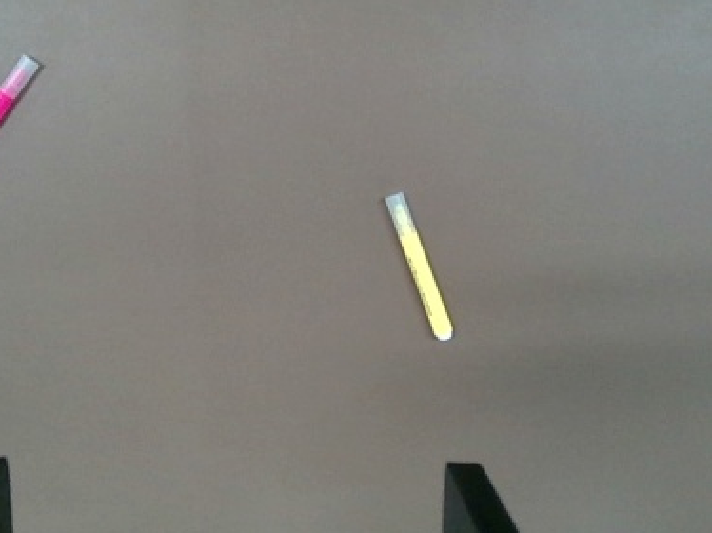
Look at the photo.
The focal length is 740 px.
Point (652,77) from point (600,330), distance, in m? Round it. Format: JSON Answer: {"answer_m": 0.22}
Let me know the depth of point (372,259). I need it in m. Round it. Format: JSON Answer: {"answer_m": 0.64}
Depth of point (307,176) from the viewer, in m? Round it. Format: JSON Answer: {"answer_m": 0.62}
the depth at point (0,236), in m? Round it. Format: JSON Answer: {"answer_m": 0.60}
I'd like the distance from the camera to point (539,271). I need it in m. Round it. Format: JSON Answer: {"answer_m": 0.65}
Measure the straight-line distance from point (539,271) to point (238,353). I need it in m. Round it. Format: JSON Answer: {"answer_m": 0.27}
camera to point (652,77) distance pls
I need it in m. Round it. Format: JSON Answer: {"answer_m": 0.63}
